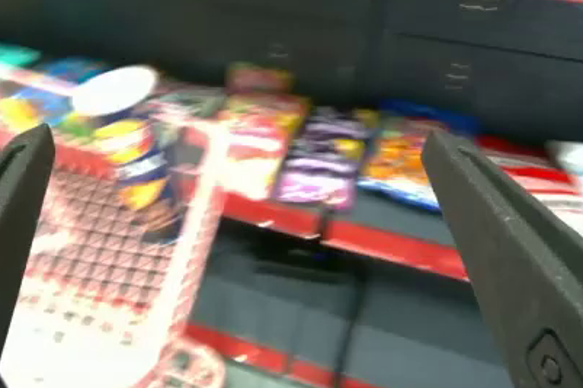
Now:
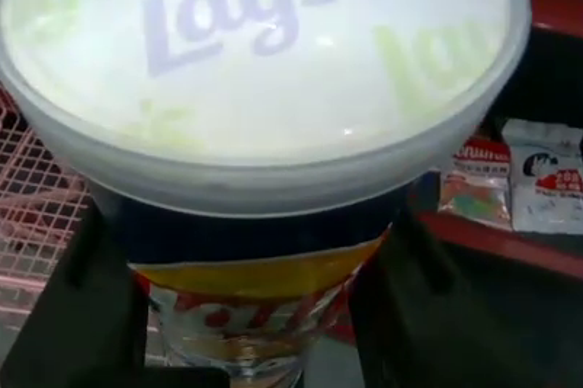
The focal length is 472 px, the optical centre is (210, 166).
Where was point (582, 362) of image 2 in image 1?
out of view
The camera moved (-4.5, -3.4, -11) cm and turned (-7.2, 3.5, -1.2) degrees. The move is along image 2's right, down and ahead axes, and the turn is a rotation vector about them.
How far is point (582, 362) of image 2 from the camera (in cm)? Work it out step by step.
Same point in image 1: out of view, so can't triangulate
Depth by eye ≈ 107.5 cm
